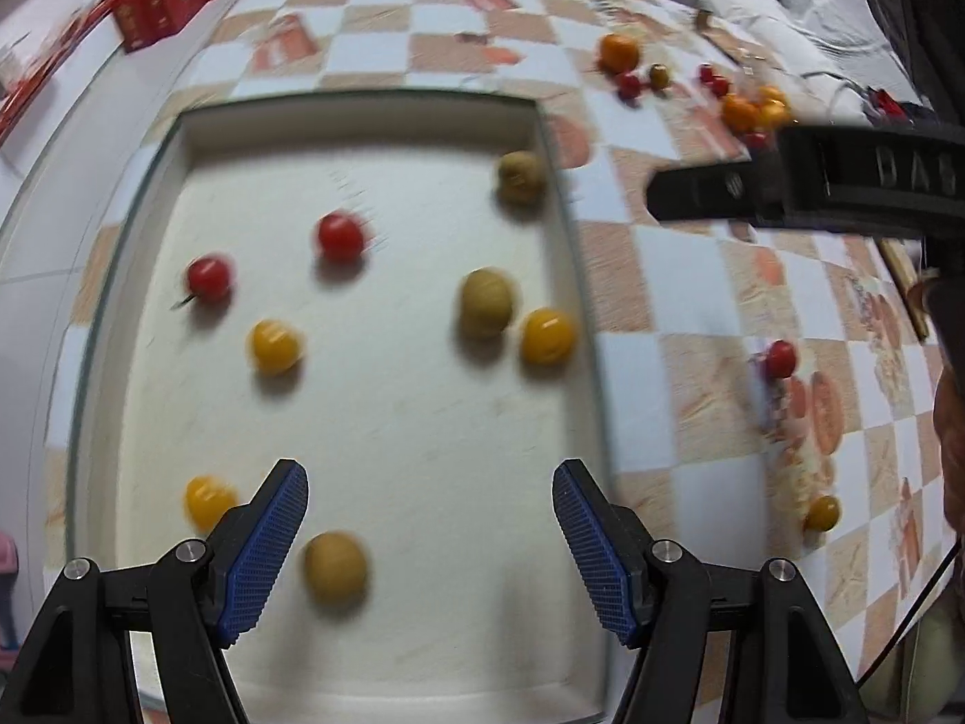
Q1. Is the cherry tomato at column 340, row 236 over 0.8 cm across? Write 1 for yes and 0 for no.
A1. 1

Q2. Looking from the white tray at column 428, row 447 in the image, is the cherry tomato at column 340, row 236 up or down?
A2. up

